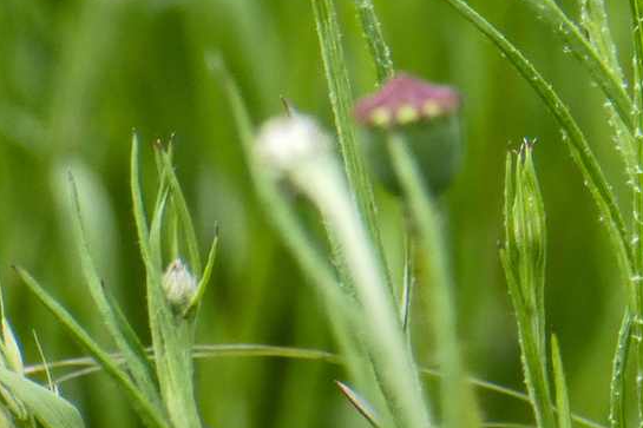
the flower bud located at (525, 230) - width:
0.4 centimetres.
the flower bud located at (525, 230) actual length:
1.5 centimetres.
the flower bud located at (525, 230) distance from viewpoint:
21.0 centimetres.
